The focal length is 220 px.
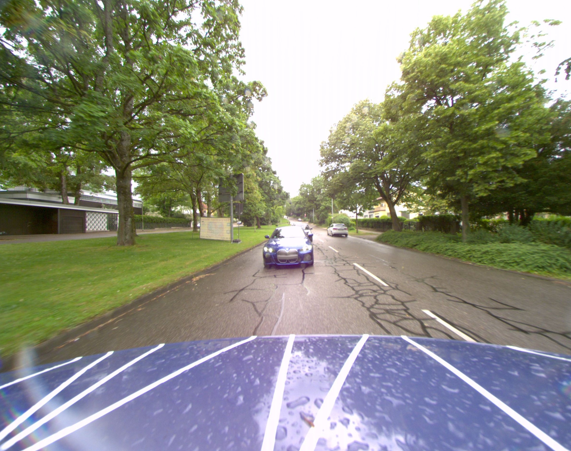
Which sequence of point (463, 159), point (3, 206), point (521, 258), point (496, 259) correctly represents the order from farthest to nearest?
point (3, 206), point (463, 159), point (496, 259), point (521, 258)

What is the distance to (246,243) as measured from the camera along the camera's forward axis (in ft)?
54.7

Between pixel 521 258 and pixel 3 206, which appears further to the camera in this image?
pixel 3 206

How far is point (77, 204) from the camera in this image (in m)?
30.1

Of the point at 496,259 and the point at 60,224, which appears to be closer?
the point at 496,259

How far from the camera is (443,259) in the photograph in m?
9.73

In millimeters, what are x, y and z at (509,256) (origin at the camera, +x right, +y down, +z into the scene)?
(7616, 1047, 7105)

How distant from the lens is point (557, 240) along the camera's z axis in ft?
25.5

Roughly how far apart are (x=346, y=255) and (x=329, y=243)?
6.27 metres

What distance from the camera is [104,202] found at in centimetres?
3848

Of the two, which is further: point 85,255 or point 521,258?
point 85,255

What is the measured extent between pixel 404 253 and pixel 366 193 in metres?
10.8

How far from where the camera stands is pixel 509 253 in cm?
738

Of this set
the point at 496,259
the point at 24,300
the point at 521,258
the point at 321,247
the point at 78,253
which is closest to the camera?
the point at 24,300

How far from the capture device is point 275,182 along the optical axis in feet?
130

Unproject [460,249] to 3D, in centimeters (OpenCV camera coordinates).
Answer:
(772, 105, 933)

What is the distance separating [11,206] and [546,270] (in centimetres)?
3840

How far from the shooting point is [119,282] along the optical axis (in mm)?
6312

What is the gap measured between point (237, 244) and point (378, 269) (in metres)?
10.5

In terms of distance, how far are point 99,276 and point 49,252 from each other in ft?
19.7

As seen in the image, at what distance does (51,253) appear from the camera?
9.91 meters

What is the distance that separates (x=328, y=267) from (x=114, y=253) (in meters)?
9.41

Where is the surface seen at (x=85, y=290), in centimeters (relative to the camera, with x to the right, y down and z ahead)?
(-498, 162, 561)
